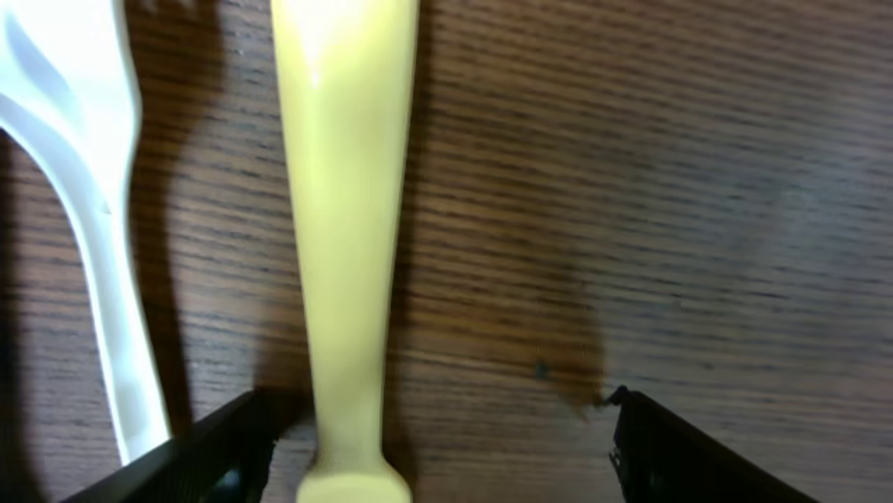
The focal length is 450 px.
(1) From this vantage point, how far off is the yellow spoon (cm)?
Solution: Somewhere near 6.5 cm.
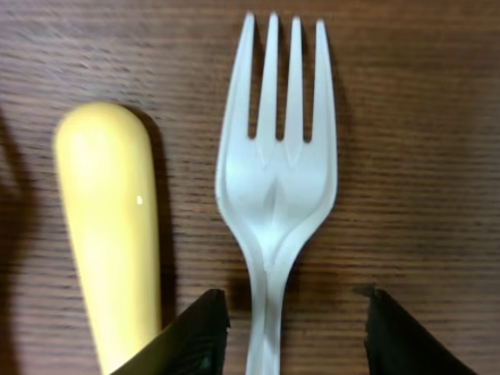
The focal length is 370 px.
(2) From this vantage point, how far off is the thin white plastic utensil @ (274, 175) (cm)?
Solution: Somewhere near 9.2 cm.
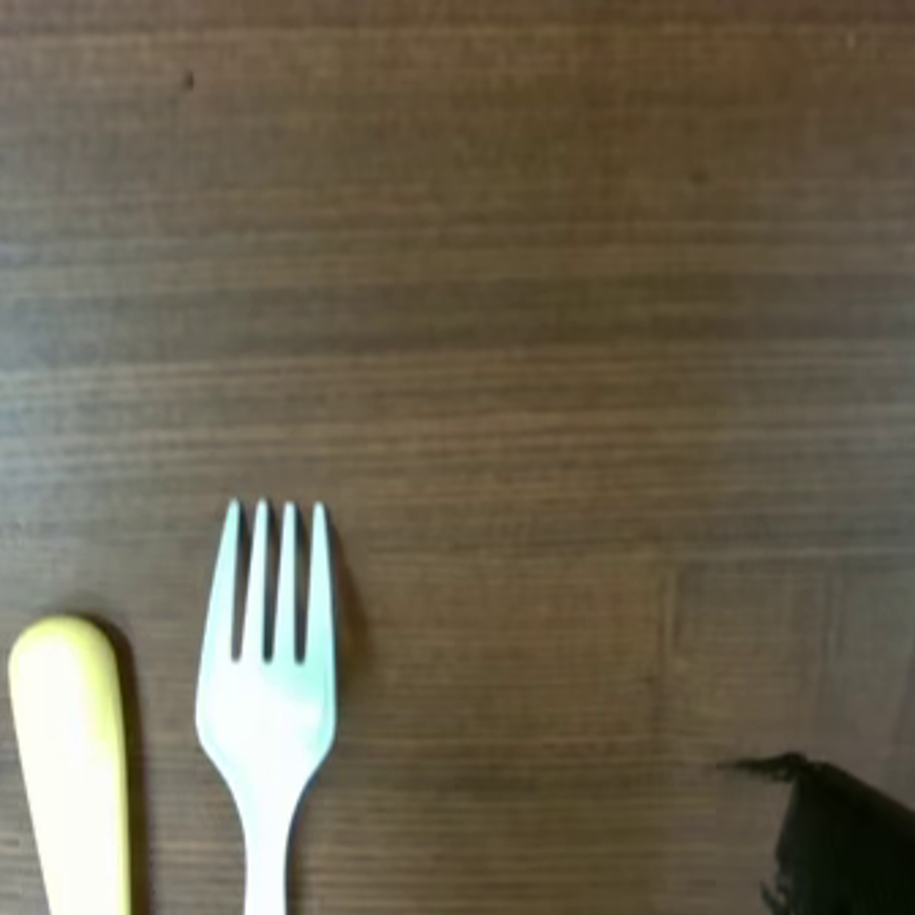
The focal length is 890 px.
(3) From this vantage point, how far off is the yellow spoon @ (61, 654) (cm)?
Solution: Somewhere near 18.0 cm.
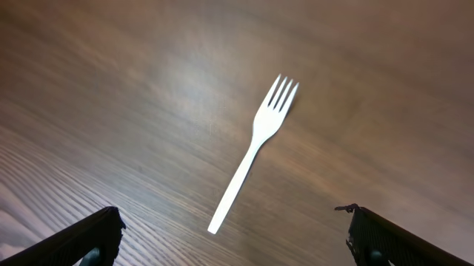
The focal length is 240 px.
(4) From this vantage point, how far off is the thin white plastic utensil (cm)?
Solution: Somewhere near 24.5 cm.
